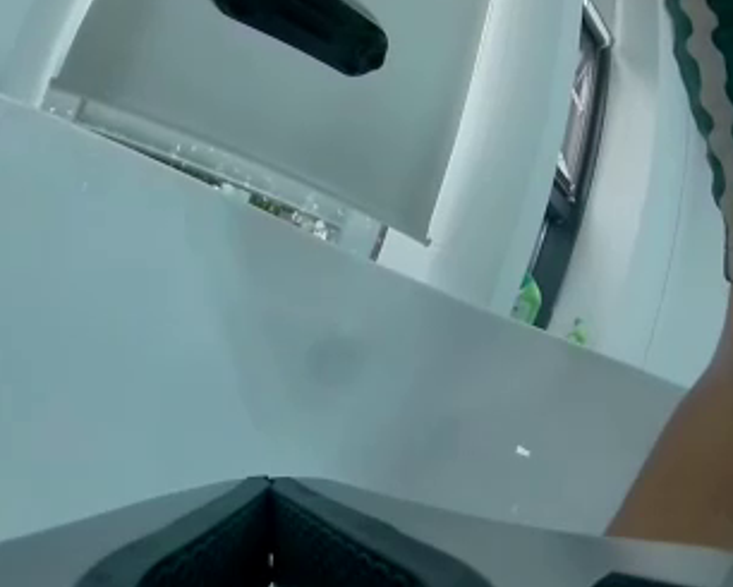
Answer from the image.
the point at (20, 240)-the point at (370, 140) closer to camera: the point at (20, 240)
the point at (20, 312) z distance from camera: 19.2 centimetres
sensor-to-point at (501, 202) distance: 72.6 centimetres
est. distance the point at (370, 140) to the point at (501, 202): 28.5 centimetres
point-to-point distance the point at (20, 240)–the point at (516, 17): 102.9 centimetres
